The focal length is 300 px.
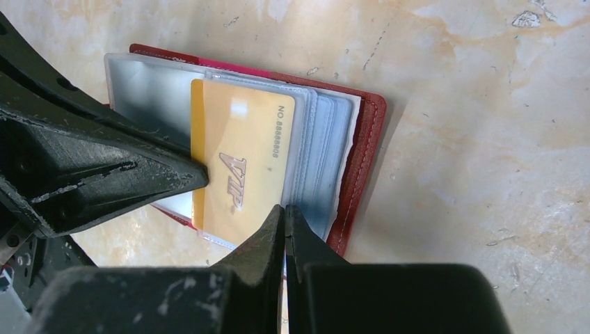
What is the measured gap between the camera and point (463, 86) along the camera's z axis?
0.388 ft

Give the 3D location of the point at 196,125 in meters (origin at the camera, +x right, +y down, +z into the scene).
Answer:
(-0.051, -0.022, 0.155)

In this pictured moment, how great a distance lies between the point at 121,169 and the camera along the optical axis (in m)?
0.149

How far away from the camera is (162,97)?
16.7 cm

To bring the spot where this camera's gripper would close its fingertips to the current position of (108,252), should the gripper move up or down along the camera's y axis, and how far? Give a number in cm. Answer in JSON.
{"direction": "down", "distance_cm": 5.0}

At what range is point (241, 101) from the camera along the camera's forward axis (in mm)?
141

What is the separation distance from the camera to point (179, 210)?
19.2 centimetres

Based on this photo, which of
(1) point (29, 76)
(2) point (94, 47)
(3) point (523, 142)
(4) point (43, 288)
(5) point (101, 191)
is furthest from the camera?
(4) point (43, 288)

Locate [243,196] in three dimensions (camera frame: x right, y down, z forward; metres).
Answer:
(-0.027, 0.014, 0.158)

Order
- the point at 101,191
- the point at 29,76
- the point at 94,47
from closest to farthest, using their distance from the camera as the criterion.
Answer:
the point at 29,76 → the point at 101,191 → the point at 94,47

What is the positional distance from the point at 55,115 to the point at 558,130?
7.84 inches

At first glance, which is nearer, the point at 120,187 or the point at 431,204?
the point at 431,204

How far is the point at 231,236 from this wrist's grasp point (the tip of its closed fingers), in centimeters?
4.2

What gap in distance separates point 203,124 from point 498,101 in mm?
130

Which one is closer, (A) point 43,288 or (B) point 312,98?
(B) point 312,98

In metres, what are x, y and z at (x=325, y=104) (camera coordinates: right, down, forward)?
(0.013, -0.028, 0.132)

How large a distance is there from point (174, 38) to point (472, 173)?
0.622 ft

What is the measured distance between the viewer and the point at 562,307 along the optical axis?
10.8cm

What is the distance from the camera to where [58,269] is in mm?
298

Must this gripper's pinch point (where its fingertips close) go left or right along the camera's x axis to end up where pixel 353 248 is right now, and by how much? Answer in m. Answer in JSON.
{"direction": "right", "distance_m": 0.032}

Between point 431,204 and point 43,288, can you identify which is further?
point 43,288

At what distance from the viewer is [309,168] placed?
0.143 metres

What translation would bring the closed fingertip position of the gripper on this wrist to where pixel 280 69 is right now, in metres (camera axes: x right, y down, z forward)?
(-0.004, -0.073, 0.009)

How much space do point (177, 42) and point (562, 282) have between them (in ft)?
0.758

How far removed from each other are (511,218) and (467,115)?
0.043 m

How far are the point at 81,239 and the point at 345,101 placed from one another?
28.0 centimetres

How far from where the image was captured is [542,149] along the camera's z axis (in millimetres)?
107
